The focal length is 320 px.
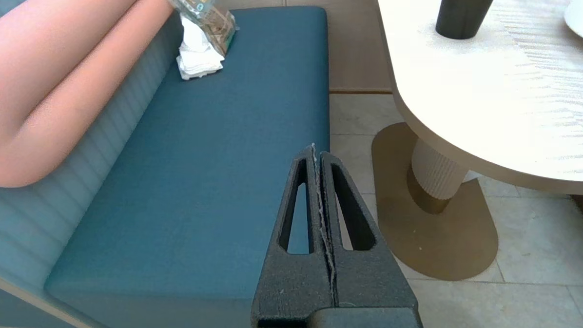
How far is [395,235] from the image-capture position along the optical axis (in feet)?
3.724

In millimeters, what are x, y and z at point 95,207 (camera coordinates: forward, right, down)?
(661, -415, 93)

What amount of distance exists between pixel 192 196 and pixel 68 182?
24.2cm

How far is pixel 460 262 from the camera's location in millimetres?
1056

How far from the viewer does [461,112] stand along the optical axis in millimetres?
370

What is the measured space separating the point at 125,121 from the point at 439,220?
3.543 ft

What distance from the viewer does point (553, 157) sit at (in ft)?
1.052

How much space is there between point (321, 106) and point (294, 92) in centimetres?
8.8

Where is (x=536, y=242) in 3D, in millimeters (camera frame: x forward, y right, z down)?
(1103, 850, 273)

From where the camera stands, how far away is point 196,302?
552mm

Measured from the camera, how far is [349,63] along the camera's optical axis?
1596 millimetres

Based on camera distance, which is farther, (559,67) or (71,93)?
(71,93)

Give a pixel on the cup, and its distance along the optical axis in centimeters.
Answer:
(461, 15), 46.2 centimeters

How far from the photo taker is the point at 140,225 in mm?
625

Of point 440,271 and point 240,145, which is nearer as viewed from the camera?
point 240,145

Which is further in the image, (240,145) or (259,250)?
(240,145)

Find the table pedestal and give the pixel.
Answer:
(437, 172)

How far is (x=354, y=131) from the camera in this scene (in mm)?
1572

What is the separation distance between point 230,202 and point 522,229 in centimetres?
108.3
